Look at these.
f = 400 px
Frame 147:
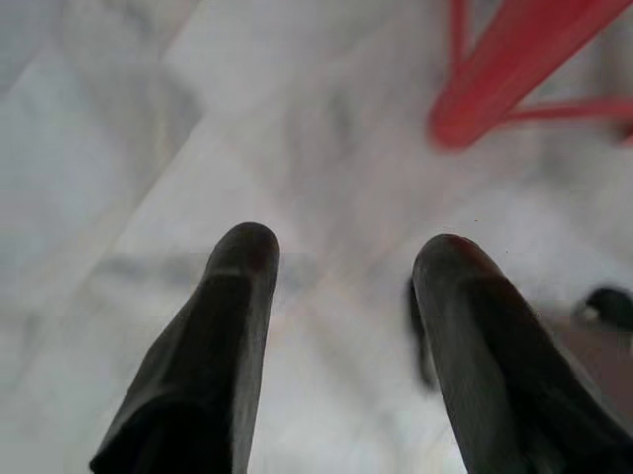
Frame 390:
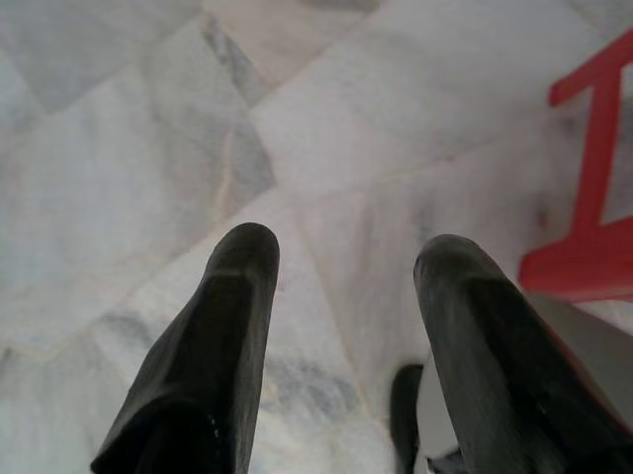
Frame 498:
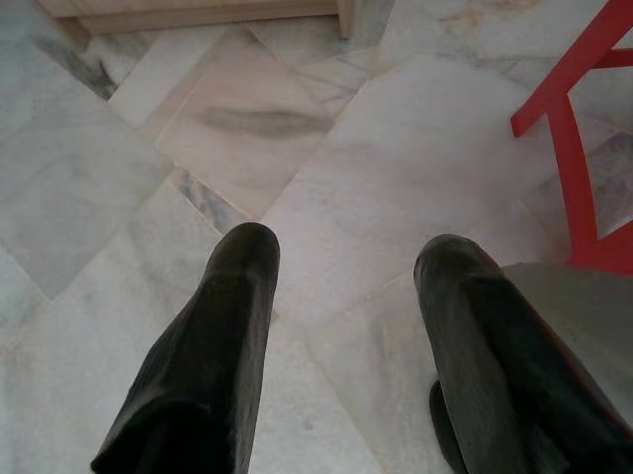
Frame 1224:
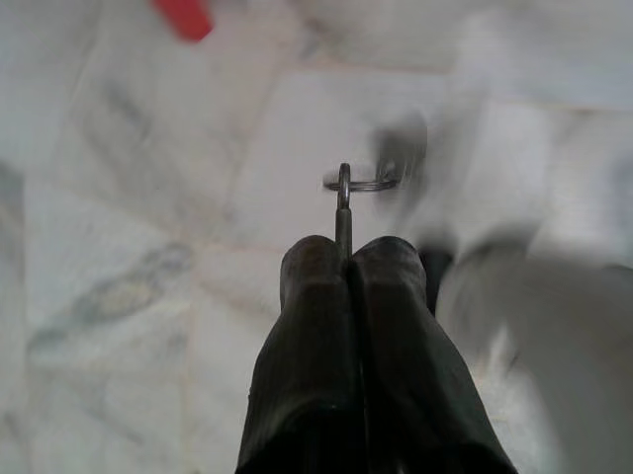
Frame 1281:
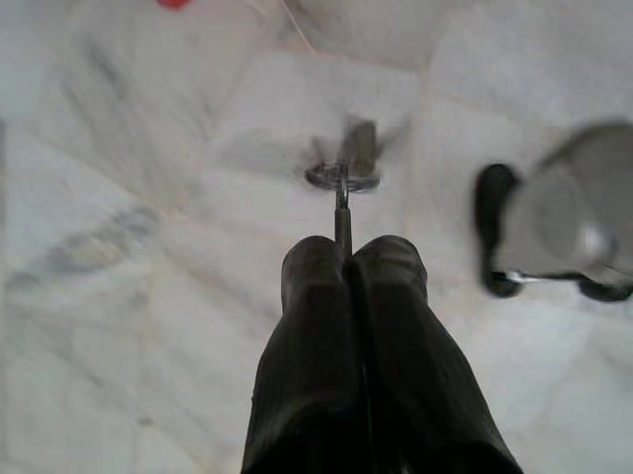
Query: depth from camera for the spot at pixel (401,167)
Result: 61.1 cm
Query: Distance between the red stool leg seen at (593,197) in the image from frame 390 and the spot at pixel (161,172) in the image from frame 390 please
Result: 59.2 cm
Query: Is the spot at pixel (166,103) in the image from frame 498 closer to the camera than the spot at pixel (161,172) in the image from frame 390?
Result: Nope
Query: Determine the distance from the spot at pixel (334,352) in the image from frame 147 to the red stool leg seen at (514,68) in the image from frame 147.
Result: 46.8 cm
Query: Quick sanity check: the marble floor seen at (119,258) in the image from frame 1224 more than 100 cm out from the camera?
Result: Nope
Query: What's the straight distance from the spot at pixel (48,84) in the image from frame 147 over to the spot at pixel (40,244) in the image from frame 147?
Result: 32.9 cm
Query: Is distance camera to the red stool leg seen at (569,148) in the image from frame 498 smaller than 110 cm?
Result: Yep
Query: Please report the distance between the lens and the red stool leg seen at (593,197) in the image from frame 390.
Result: 45.9 cm
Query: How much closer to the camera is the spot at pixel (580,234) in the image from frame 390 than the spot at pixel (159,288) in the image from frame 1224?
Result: 22.7 cm
